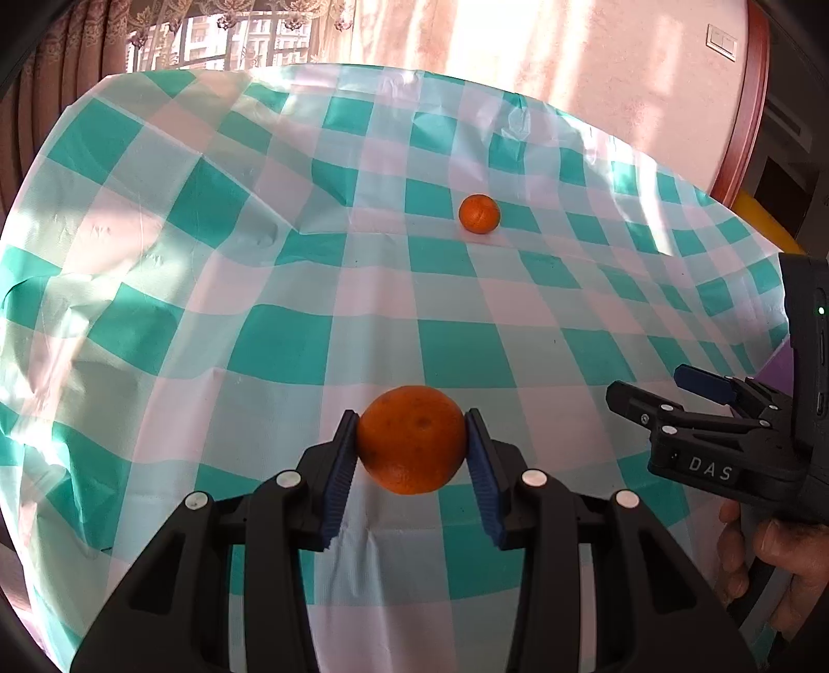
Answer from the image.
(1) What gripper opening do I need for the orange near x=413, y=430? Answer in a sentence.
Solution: Width-wise, the orange near x=413, y=430 comes in at 0.037 m.
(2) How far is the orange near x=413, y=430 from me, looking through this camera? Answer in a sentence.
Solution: The orange near x=413, y=430 lies at roughly 0.101 m from the camera.
